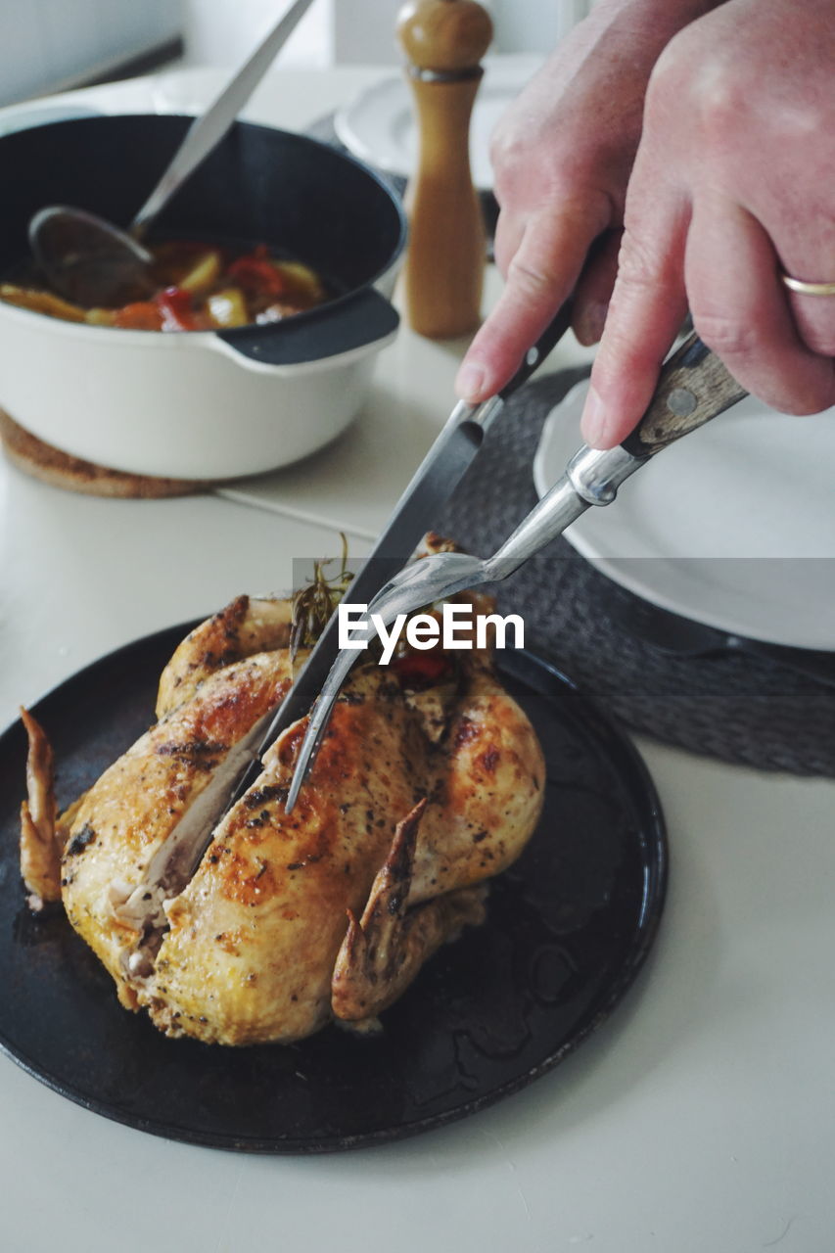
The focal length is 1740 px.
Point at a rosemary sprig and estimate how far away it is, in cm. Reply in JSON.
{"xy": [317, 603], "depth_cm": 75.2}
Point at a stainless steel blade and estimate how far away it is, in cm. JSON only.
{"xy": [387, 558], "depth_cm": 75.3}
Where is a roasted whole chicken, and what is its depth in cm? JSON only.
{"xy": [270, 867], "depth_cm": 65.2}
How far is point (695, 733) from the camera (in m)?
0.810
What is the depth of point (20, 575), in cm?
92.9
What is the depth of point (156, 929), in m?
0.666
